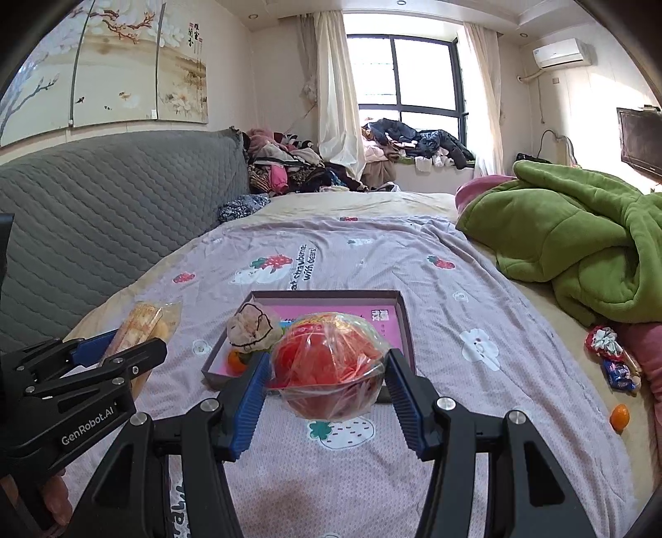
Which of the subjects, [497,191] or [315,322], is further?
[497,191]

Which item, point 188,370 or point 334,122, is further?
point 334,122

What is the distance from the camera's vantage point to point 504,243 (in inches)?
23.41

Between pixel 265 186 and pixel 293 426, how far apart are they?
1750mm

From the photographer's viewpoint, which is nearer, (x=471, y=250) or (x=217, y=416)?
(x=217, y=416)

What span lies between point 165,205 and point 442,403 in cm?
117.9

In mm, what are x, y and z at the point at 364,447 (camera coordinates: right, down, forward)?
(40, 174, 240)

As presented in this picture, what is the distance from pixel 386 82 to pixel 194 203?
10.032 ft

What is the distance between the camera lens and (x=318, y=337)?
0.107 m

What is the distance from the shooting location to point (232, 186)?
57.17 inches

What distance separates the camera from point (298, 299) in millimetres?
503

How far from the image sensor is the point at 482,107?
6.009ft

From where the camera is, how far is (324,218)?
3.223ft

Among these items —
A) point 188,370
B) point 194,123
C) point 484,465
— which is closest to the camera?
point 484,465

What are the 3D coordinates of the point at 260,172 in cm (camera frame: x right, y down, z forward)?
(-51.9, -89.0, 173.5)

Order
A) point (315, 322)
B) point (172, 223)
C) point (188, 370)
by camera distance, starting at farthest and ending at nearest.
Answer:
point (172, 223)
point (188, 370)
point (315, 322)

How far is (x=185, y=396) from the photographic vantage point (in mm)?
310

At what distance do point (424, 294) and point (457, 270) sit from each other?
0.147 metres

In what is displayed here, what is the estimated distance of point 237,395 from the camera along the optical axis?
82 millimetres

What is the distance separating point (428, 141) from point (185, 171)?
8.328 feet

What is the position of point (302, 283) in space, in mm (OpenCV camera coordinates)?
(-59, -15, 578)

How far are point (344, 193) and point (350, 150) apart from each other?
966mm

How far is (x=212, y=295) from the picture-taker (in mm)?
558
